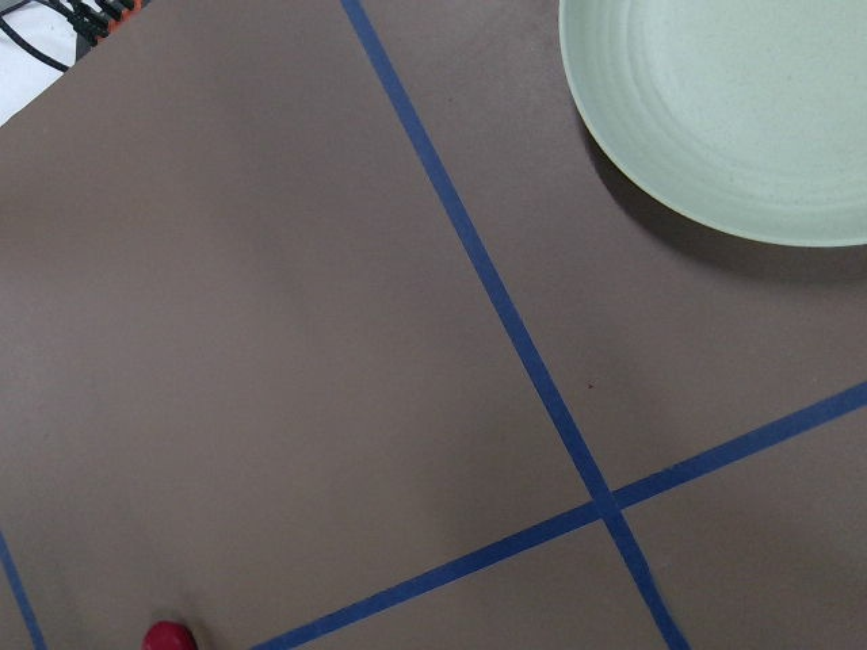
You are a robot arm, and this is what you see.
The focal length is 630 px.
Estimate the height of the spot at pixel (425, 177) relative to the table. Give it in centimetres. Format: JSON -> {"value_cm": 0.0}
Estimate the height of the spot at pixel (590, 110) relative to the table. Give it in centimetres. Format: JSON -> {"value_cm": 2.9}
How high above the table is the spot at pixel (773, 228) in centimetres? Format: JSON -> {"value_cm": 2.7}
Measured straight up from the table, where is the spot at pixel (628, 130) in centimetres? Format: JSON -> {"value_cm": 1.9}
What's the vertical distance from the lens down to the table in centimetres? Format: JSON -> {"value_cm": 33.4}
